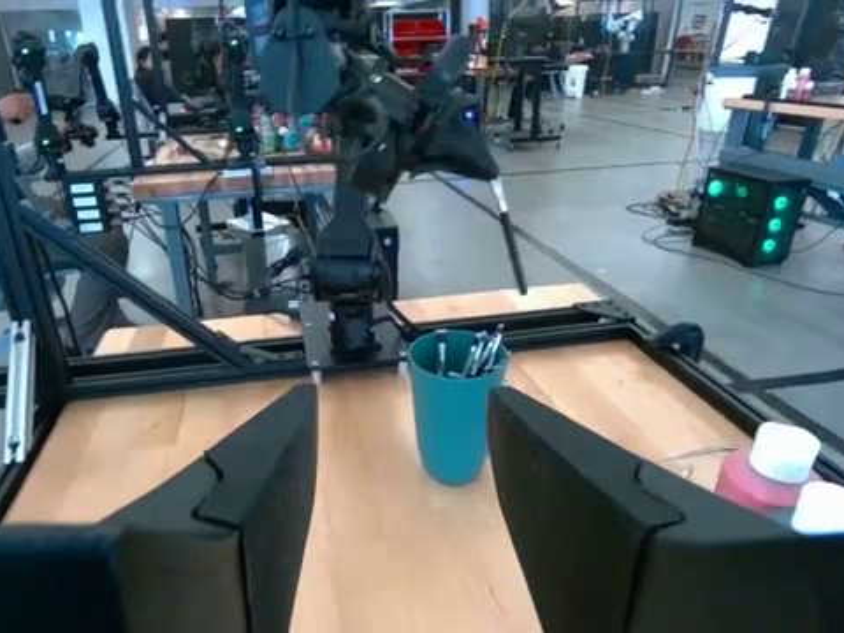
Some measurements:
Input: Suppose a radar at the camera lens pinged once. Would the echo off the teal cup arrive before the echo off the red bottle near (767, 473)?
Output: no
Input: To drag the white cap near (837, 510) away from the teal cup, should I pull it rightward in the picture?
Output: yes
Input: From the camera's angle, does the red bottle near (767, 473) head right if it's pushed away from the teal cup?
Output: yes
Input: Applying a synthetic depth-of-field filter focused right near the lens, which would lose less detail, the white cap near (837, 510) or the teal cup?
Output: the white cap
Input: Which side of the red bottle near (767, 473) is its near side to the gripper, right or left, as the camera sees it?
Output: left
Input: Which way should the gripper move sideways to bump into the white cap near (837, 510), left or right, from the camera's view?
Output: right
